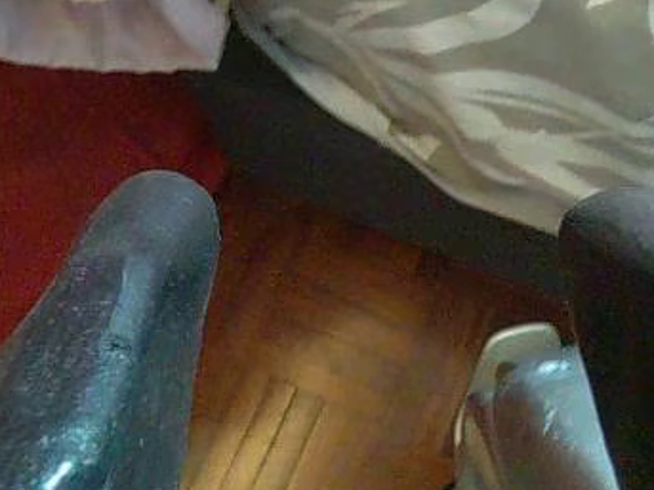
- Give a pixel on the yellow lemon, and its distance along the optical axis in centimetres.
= Yellow lemon not found.
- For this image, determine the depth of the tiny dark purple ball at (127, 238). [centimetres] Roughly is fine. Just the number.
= Tiny dark purple ball not found.
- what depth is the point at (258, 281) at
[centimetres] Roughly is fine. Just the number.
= 71
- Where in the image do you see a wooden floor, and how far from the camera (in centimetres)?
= (292, 428), 67 centimetres
